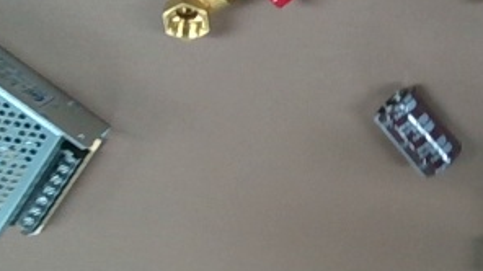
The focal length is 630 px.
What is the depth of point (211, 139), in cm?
39.8
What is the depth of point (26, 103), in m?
0.366
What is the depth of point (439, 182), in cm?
39.4
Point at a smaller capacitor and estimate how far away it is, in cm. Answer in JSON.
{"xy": [429, 146], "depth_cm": 35.8}
